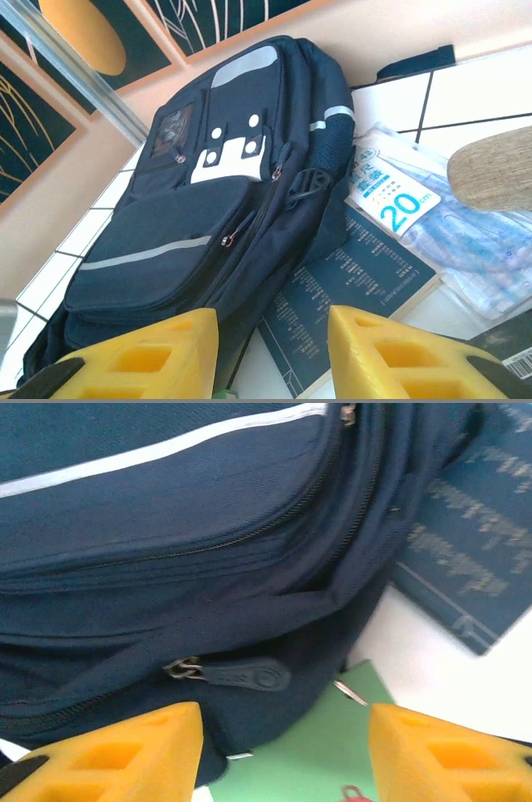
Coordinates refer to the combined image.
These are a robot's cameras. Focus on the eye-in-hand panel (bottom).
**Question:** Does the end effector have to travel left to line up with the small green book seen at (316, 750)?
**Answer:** Nope

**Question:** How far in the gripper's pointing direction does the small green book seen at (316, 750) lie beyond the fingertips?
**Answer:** 0.04 m

